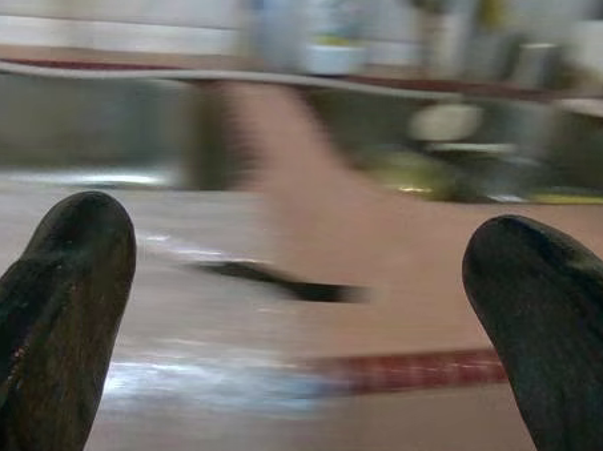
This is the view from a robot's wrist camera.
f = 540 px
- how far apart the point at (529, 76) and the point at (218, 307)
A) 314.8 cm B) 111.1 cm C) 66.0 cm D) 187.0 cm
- C
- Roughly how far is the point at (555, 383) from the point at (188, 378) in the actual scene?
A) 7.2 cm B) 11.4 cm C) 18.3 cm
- C
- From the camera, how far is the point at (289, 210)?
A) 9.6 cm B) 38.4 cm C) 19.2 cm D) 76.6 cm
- B
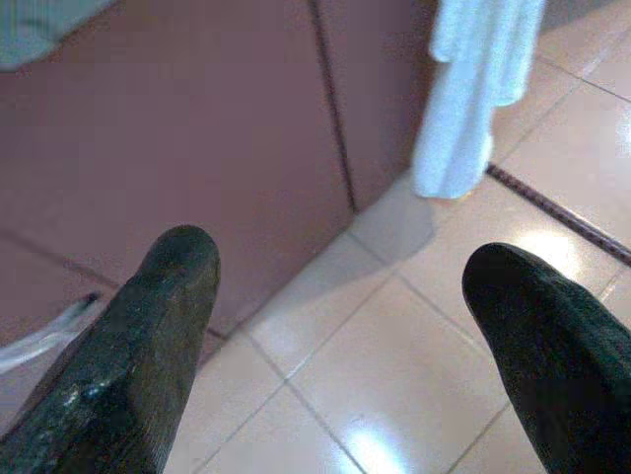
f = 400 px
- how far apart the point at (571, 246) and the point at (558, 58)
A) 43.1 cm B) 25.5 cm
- A
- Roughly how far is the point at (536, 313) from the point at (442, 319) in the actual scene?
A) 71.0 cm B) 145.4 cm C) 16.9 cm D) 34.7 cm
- A
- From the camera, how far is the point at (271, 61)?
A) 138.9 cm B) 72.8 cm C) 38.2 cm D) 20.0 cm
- C
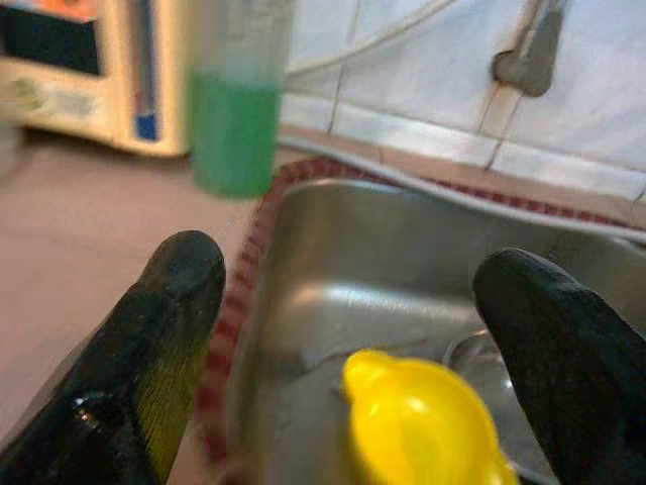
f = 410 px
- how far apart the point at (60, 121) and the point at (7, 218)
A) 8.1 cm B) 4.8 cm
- A
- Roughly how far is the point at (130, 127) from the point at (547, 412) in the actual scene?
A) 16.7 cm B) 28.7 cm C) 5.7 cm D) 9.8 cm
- B
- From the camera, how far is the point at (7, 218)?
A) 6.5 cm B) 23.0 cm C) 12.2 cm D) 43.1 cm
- B
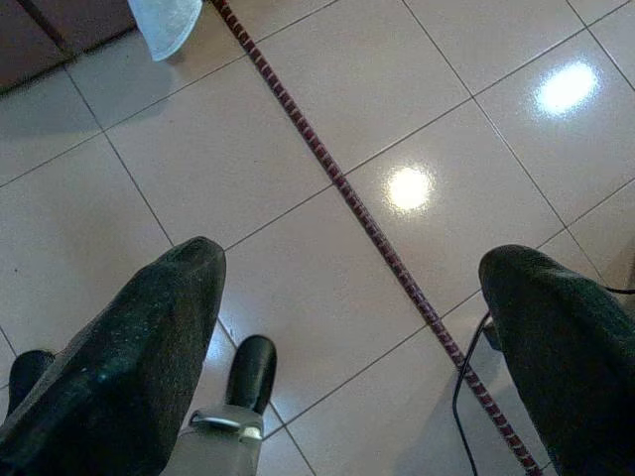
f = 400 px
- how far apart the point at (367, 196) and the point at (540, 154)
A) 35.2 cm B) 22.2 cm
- A
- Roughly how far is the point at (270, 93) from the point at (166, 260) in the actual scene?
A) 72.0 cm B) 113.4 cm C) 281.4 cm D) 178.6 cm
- A
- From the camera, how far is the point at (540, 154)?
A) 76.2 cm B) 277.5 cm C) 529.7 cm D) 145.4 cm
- A
